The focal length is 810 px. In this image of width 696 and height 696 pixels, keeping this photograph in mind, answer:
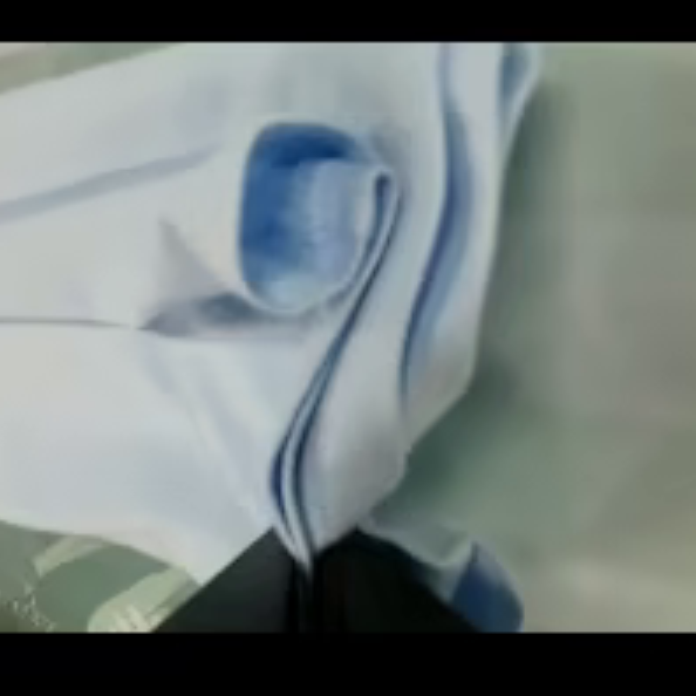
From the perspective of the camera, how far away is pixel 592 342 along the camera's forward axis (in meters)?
0.152

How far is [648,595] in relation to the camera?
17.6 centimetres

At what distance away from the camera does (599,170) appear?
5.31 inches

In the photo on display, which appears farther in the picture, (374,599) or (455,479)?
(455,479)

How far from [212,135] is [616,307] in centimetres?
10.1

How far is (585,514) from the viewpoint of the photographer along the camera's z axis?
17.5 centimetres

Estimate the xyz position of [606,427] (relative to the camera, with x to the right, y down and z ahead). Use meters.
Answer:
(0.051, 0.016, 0.161)

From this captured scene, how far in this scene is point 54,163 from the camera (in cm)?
22.3

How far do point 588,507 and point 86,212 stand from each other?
154mm

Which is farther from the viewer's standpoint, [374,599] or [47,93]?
[47,93]

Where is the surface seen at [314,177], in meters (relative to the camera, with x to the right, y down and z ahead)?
(-0.007, -0.038, 0.180)

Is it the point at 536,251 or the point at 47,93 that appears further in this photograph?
the point at 47,93

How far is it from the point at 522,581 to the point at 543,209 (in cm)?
10.8

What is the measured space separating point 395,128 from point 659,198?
0.182ft

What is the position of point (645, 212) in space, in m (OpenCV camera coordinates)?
(0.048, -0.022, 0.134)

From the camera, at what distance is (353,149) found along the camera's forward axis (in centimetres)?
17.3

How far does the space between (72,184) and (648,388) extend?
16.0 cm

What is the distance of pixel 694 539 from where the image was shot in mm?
162

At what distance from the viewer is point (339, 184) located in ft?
0.583

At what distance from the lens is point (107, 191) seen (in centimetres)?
21.9

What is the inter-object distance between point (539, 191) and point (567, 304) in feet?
0.069
